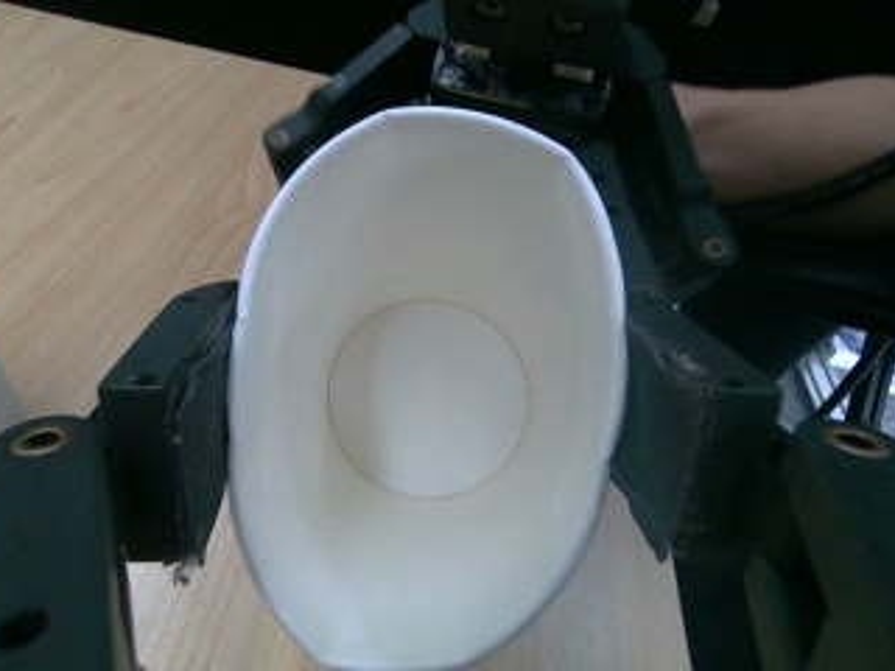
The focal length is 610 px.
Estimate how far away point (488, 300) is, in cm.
12.9
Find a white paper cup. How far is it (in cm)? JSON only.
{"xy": [429, 345], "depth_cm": 13.4}
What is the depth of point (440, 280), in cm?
12.9
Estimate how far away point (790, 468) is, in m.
0.069
